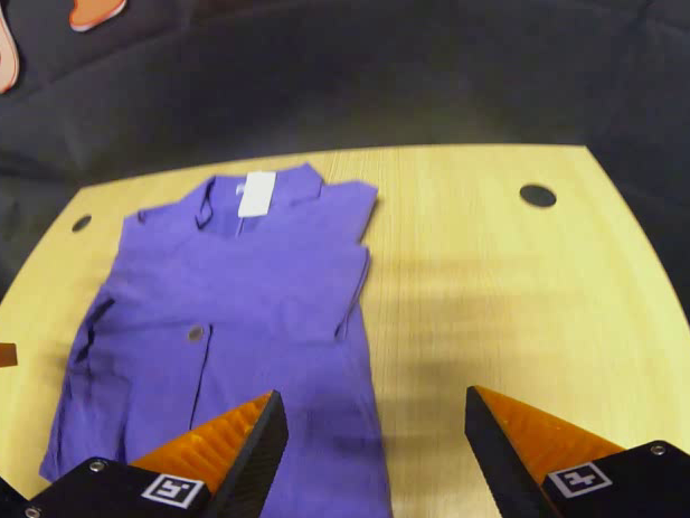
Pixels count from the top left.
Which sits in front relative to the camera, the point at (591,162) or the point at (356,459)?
the point at (356,459)

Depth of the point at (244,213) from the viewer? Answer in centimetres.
51.5 centimeters

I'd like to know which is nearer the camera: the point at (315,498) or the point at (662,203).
the point at (315,498)

